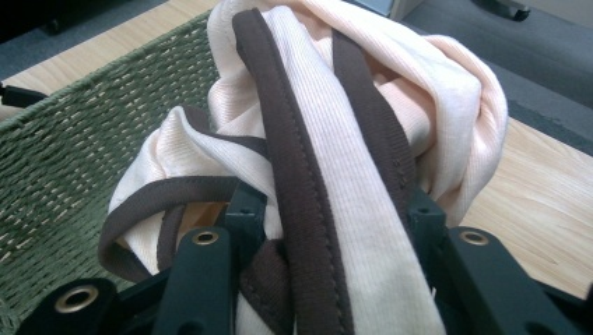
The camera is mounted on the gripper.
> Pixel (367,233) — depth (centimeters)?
I'd say 6.2 cm.
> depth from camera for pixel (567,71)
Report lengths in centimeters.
Its depth is about 147.2 cm.
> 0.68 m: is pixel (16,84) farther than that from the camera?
No.
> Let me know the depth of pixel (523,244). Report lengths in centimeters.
I'd estimate 32.1 cm.
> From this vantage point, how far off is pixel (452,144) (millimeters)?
Pixel (452,144) sits about 86 mm away.
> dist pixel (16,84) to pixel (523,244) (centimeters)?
About 64.8 cm, straight-line.
